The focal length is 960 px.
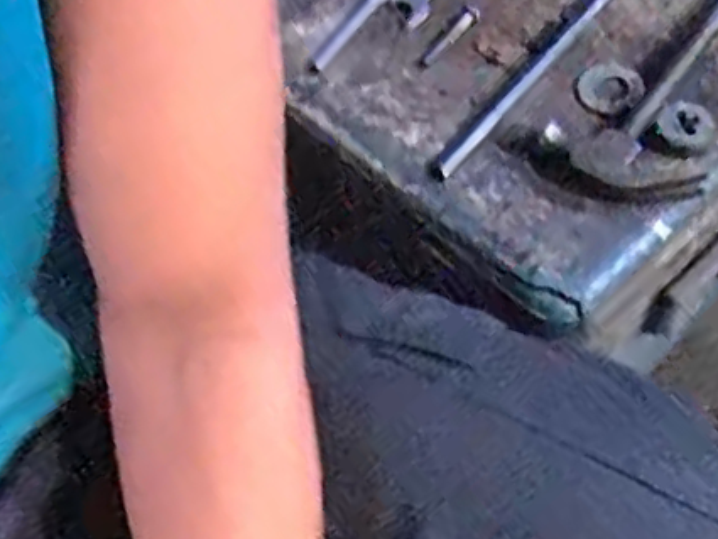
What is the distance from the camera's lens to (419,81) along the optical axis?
2.173ft

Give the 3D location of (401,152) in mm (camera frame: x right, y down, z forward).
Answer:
(28, -77, 634)

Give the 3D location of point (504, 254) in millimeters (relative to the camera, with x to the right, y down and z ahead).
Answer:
(90, -10, 590)

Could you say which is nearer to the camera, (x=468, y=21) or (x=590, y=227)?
(x=590, y=227)

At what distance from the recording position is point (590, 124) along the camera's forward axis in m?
0.614

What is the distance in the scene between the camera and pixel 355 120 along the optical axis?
25.53 inches

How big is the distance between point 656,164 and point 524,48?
0.453ft

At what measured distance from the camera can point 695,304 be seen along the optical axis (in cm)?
75.7

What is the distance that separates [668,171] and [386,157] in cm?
18.1

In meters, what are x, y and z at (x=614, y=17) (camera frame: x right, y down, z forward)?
(0.182, -0.180, 0.674)

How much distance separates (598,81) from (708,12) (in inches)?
3.76

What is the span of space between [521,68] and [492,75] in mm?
21

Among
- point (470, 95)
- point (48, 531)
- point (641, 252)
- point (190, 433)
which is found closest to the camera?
point (190, 433)

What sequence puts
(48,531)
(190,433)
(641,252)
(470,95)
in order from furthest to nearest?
(470,95) > (641,252) > (48,531) > (190,433)

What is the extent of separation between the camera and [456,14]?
69.0 cm

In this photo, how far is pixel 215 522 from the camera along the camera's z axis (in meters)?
0.358

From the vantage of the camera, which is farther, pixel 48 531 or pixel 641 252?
pixel 641 252

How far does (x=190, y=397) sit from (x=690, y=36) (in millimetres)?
474

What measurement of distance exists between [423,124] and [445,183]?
0.163ft

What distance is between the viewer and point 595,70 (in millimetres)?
653

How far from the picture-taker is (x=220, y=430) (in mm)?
353

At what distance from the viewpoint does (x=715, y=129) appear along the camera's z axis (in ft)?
1.973

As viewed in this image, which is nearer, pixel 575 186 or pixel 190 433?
pixel 190 433
